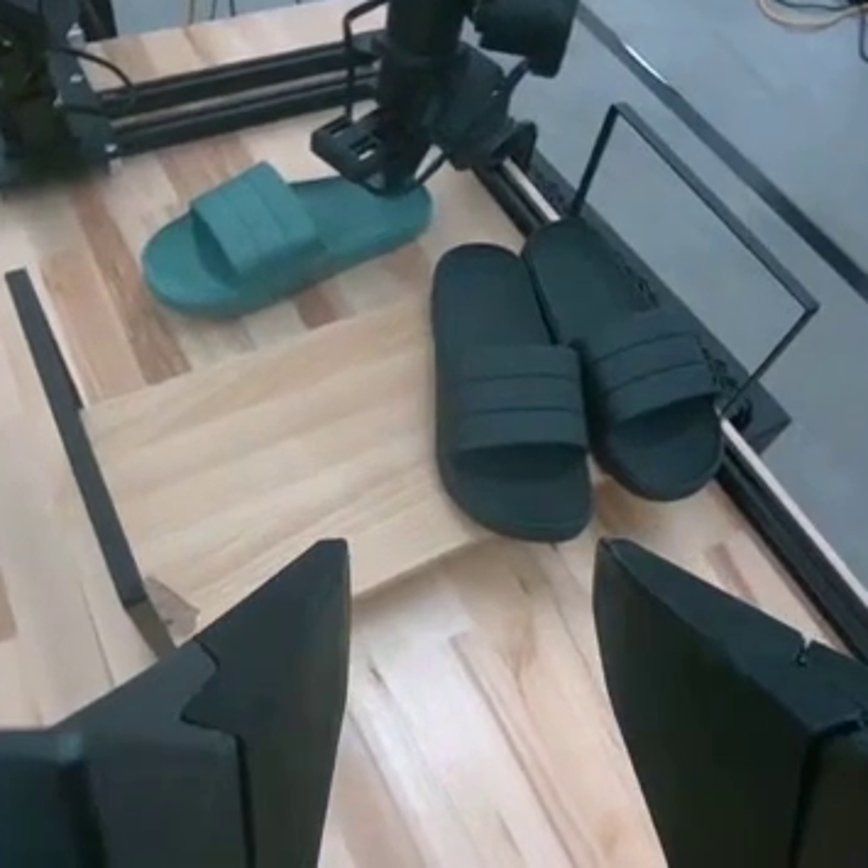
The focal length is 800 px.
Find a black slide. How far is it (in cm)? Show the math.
Position in the image: (507, 377)
Edge pixels: (438, 398), (580, 388)
Size in the image = sqrt((580 - 438)^2 + (398 - 388)^2) = 142 px
Physical size: about 9.2 cm
Depth = focal length * physical size / size in the image = 800 * 9.2 / 142 = 51.8 cm
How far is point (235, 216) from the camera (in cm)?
62.6
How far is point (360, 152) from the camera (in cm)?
62.1
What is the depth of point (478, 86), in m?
0.603
